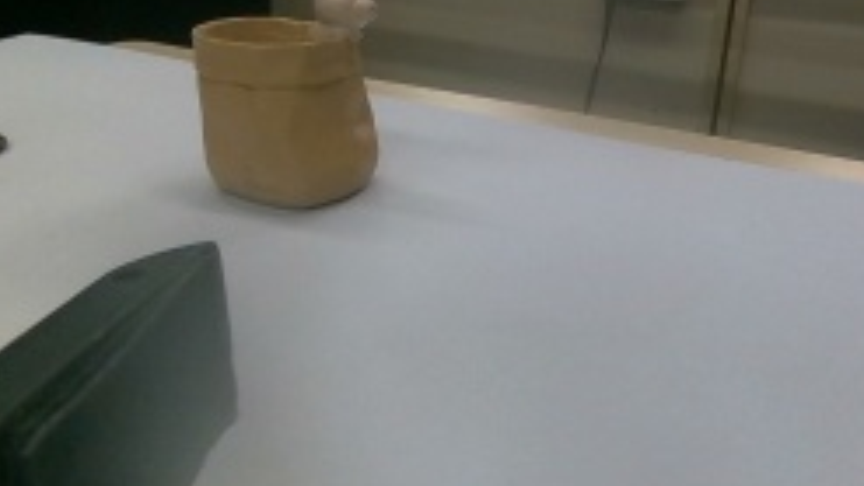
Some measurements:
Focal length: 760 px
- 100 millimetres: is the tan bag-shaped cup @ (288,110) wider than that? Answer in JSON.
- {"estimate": false}
